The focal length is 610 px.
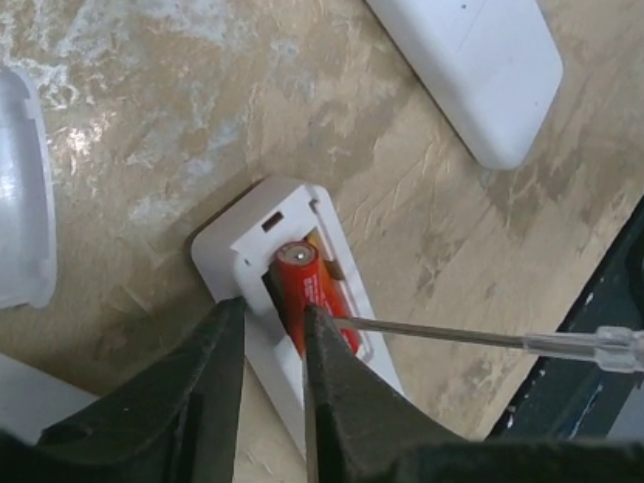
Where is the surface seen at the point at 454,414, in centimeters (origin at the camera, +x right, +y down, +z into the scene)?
(5.8, 7.6, 27.1)

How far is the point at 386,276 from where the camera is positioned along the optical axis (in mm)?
216

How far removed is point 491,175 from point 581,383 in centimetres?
17.2

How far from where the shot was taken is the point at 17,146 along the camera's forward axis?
11.9 centimetres

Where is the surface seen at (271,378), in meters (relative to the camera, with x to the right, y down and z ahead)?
(-0.014, 0.038, 0.169)

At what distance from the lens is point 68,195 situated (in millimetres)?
131

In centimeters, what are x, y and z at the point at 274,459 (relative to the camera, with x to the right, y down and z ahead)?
(-1.5, 7.0, 19.6)

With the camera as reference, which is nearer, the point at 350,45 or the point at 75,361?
the point at 75,361

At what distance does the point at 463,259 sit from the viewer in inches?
9.84

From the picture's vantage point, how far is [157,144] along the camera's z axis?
14.3 centimetres

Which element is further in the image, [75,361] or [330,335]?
[75,361]

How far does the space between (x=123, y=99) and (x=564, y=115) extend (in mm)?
222

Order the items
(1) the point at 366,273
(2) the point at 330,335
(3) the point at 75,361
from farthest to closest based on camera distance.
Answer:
1. (1) the point at 366,273
2. (3) the point at 75,361
3. (2) the point at 330,335

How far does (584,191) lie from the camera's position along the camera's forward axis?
319 mm

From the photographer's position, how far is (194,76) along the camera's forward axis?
146 mm

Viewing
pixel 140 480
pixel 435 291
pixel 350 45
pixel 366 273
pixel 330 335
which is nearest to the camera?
pixel 140 480

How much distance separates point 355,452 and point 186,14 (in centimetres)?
11.4

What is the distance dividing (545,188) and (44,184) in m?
0.233

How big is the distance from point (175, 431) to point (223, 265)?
0.073 meters

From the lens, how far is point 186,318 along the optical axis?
160 millimetres

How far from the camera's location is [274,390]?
0.173m

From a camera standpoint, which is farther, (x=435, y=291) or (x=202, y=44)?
(x=435, y=291)
